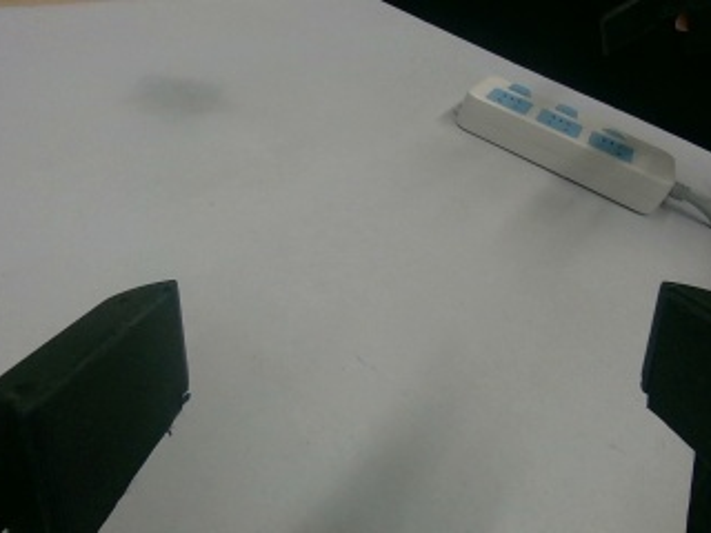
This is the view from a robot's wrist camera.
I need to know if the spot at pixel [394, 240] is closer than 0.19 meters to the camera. no
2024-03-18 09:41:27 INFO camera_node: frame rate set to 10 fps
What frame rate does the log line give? 10 fps
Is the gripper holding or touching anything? No, its fingers are open with nothing between them.
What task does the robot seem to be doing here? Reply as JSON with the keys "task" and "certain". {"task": "unclear; the open gripper is over a mostly empty table", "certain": false}
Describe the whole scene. Two dark gripper fingers are spread apart over a plain, pale tabletop. A white object with blue socket panels and a grey cord lies near the table's far edge on the right, and the area past that edge is dark.
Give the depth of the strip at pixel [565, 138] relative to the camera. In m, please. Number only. 0.351
